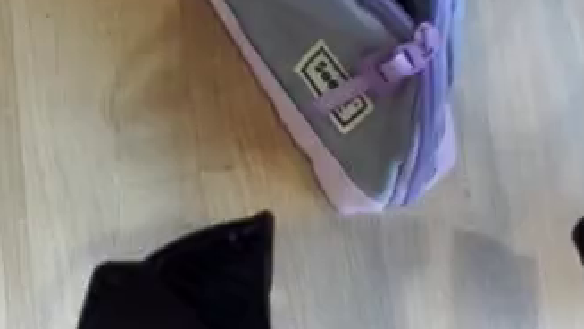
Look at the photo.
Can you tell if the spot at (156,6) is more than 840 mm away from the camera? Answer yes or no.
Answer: No
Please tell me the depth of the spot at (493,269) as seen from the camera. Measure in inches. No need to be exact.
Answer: ~13 in
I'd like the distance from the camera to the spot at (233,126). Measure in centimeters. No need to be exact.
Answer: ~35 cm
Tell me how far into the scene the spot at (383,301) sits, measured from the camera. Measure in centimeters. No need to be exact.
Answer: ~34 cm
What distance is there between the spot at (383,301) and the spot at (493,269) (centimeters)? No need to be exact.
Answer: ~6 cm
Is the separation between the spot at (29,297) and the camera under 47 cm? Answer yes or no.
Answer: Yes
